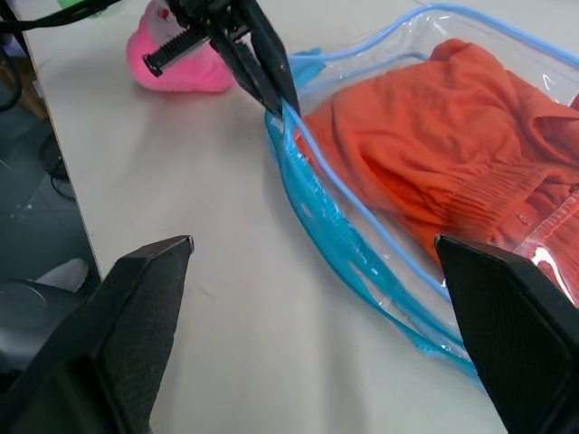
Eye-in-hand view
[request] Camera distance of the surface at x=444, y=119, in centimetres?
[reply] Approx. 23.8 centimetres
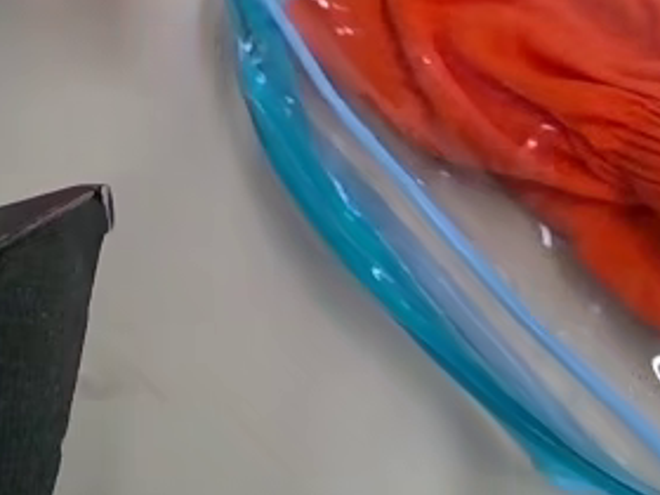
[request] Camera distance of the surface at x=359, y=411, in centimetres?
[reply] Approx. 21.8 centimetres
